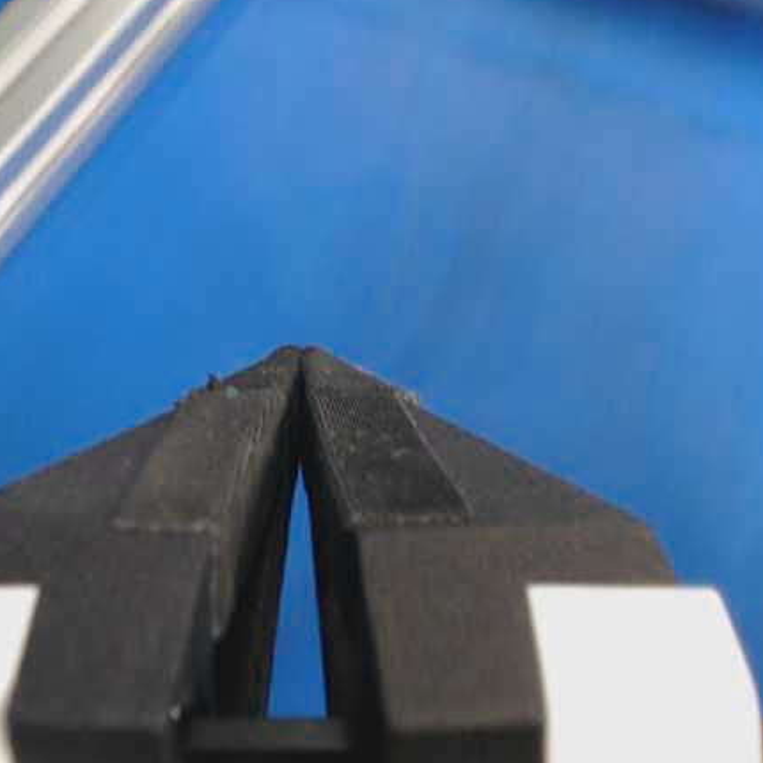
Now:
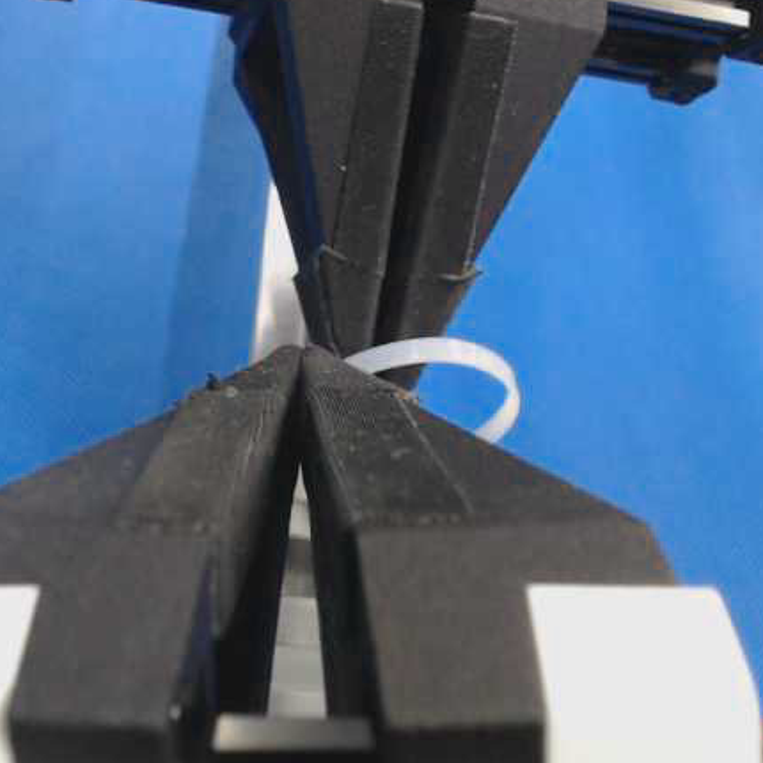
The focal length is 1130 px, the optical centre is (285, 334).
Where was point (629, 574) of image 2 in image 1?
on the gripper
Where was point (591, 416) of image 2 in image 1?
out of view
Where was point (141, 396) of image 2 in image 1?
out of view
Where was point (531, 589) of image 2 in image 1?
on the gripper
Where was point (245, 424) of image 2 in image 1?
on the gripper
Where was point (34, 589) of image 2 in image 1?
on the gripper
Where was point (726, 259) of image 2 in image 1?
out of view
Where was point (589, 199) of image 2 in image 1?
out of view
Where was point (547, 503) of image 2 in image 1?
on the gripper
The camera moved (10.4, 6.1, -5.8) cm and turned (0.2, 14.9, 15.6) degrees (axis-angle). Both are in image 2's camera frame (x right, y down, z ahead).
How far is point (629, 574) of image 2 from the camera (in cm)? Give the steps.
Match in image 1: it moves with the camera, so can't triangulate
Depth by eye ≈ 7.0 cm
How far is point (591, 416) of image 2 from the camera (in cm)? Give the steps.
Match in image 1: out of view, so can't triangulate
Depth by eye ≈ 28.0 cm
